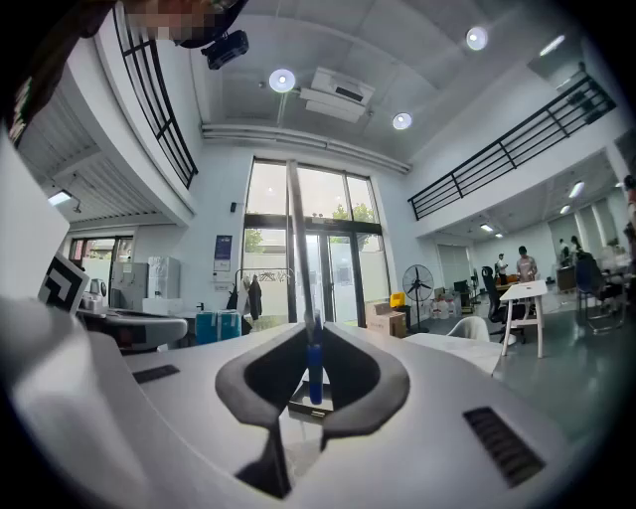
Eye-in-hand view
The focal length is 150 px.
What's the range from the camera to the spot at <253, 307>? (Unit: centimetres) Digits only.
209
From the camera's point of view, is the spot at <335, 278> more than 200 centimetres away?
Yep
Let me know the depth of the spot at <325, 157>. (Unit: centimetres) Digits only.
361
